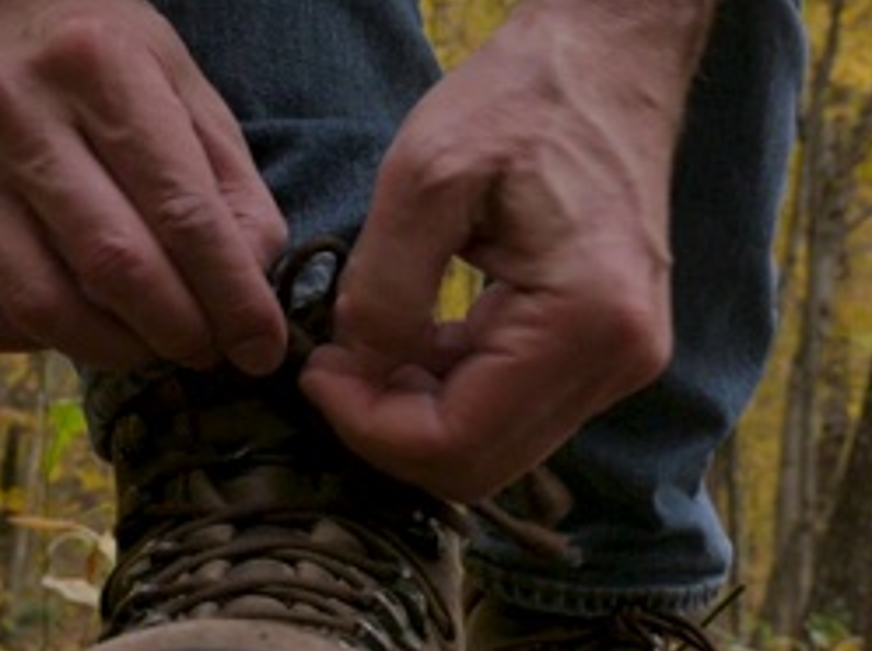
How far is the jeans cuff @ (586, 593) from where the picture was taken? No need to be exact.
90 cm
